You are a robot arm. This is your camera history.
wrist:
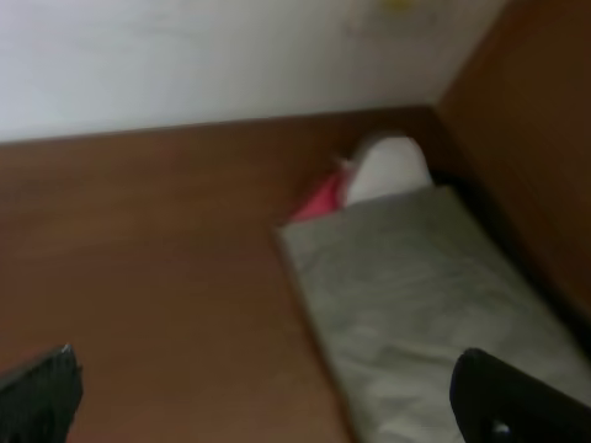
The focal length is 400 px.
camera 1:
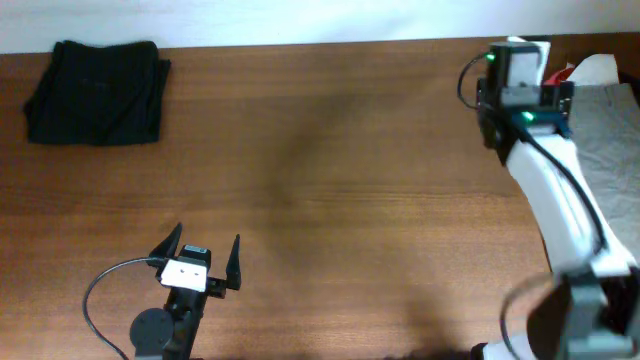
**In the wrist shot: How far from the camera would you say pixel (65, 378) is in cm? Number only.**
8.5

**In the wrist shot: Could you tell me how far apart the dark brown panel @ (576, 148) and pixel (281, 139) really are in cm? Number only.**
35.6

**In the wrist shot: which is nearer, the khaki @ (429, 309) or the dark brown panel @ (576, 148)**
khaki

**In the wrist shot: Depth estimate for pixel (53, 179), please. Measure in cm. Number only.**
40.6

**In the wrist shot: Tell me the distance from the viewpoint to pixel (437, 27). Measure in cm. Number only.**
53.2

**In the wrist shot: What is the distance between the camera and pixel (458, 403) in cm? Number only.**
9.6

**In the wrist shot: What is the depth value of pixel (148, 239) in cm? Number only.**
40.3

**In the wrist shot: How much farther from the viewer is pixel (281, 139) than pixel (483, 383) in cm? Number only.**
44.8

